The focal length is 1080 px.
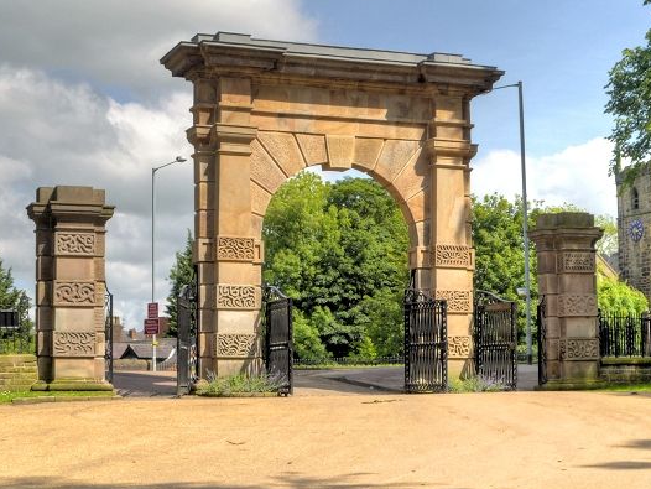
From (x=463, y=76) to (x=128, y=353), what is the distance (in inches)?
1634

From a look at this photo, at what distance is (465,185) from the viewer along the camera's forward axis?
74.9ft

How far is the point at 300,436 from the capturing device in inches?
489

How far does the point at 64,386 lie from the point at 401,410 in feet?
21.6

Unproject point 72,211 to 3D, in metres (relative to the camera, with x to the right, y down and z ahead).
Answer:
(-4.44, -0.59, 18.91)

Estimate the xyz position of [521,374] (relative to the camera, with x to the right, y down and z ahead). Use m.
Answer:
(5.39, 3.57, 29.55)

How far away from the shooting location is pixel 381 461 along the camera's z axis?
1036 cm

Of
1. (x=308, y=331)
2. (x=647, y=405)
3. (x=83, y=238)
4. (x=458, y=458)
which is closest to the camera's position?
(x=458, y=458)

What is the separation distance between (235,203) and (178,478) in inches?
462

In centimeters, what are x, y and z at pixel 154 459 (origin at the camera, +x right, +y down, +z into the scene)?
(-170, 214, 1068)

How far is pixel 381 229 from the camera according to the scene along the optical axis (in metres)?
55.6

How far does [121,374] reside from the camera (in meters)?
32.6

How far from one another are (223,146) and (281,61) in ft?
6.72

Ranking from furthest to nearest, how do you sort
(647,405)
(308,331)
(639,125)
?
(308,331) → (639,125) → (647,405)

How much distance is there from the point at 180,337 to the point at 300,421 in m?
6.50

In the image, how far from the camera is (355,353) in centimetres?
5137

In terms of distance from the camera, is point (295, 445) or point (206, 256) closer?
point (295, 445)

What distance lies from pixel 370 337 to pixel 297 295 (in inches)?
157

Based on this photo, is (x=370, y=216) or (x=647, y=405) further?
(x=370, y=216)

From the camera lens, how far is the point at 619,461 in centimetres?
1004

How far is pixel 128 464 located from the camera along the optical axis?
34.0 feet

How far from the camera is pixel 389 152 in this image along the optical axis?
22333 millimetres

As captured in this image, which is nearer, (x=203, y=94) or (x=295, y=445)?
(x=295, y=445)
